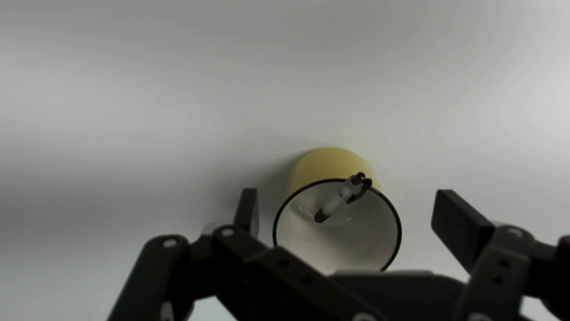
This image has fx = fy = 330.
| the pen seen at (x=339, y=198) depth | 23.5 cm |
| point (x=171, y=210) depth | 34.8 cm |
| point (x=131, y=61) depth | 28.8 cm |
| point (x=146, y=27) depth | 27.6 cm |
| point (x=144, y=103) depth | 30.3 cm |
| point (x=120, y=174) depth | 33.5 cm |
